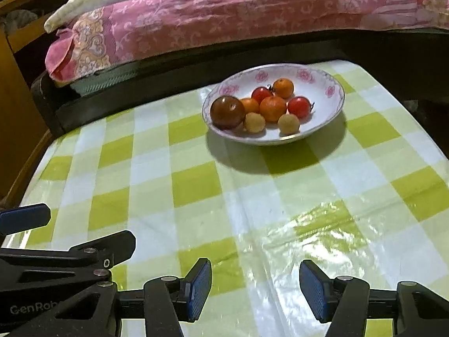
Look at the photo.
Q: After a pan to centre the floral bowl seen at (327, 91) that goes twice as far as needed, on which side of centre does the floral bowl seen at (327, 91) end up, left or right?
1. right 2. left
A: 2. left
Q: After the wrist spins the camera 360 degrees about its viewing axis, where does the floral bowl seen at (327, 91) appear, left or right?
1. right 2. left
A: 1. right
